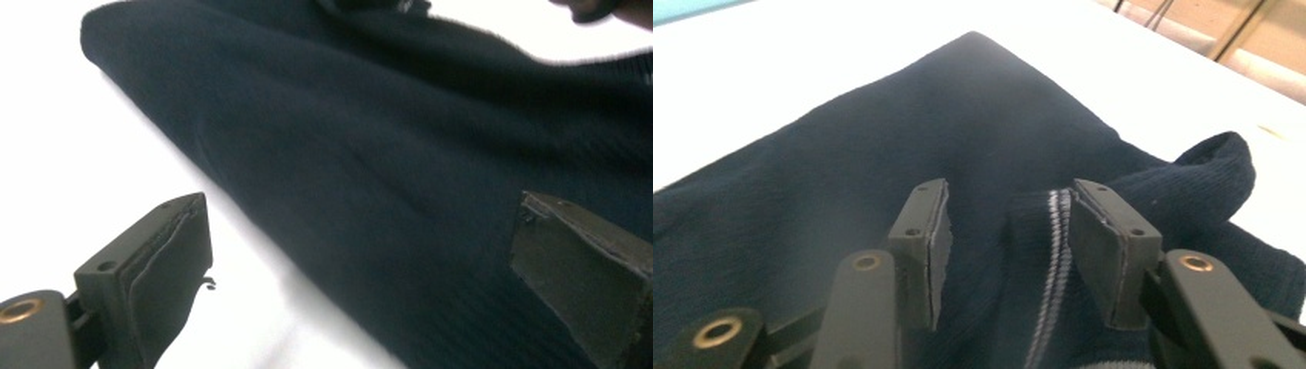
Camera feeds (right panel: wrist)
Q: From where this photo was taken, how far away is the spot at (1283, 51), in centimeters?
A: 108.5 centimeters
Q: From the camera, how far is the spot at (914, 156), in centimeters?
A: 17.7 centimeters
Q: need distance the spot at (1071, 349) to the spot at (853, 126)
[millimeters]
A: 149 millimeters
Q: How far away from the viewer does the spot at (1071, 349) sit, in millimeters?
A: 112 millimeters
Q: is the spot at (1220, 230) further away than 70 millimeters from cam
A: Yes
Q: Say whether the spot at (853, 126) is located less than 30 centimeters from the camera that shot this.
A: Yes
